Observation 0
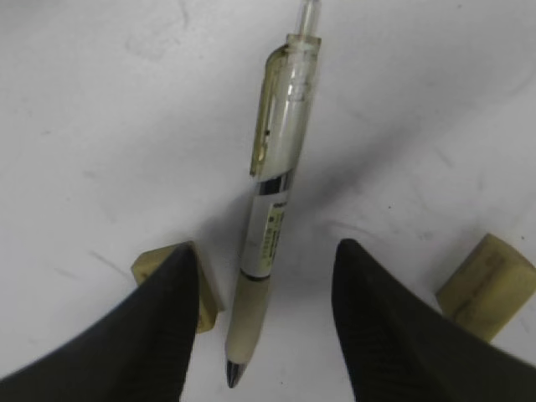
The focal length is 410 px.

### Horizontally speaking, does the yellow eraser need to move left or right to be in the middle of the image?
left

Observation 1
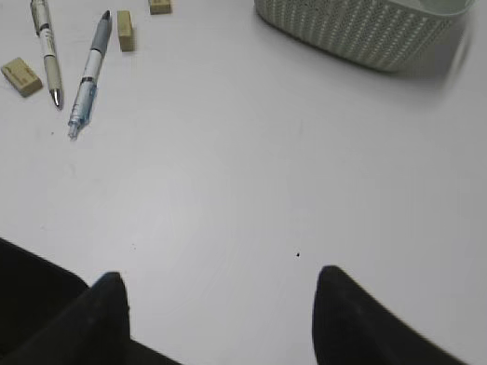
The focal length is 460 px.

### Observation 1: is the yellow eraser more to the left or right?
left

